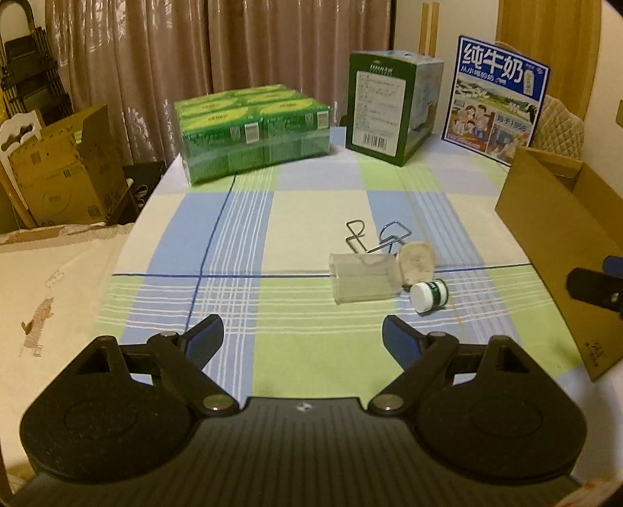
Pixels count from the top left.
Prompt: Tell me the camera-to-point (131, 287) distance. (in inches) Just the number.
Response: 12.2

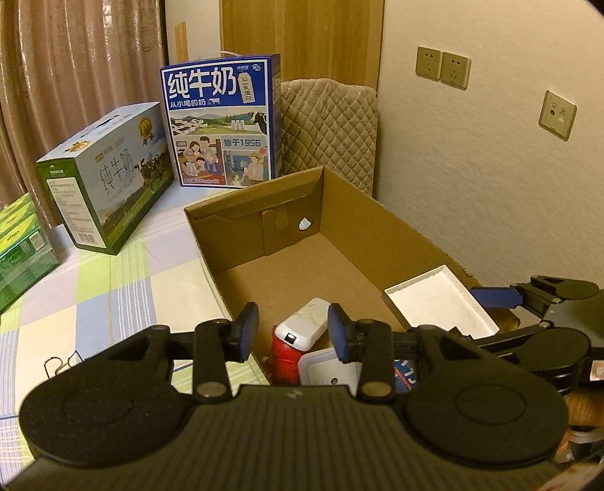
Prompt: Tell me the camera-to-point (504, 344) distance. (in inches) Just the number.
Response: 4.8

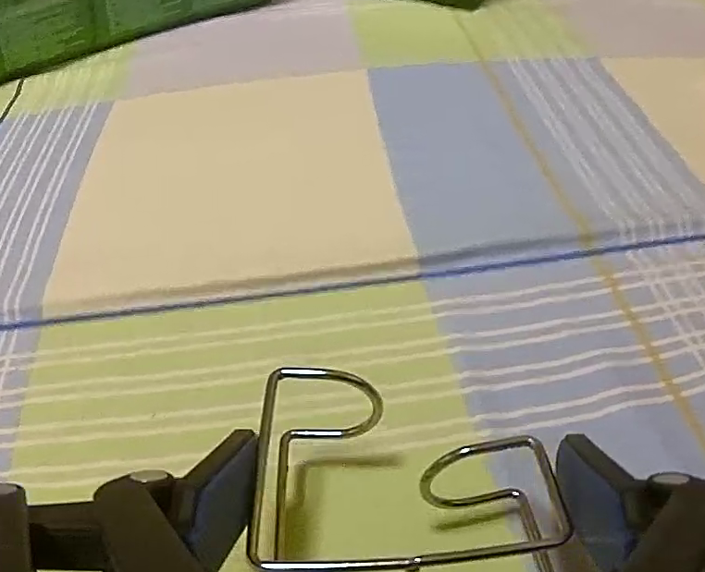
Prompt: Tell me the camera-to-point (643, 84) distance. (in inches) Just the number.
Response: 14.7

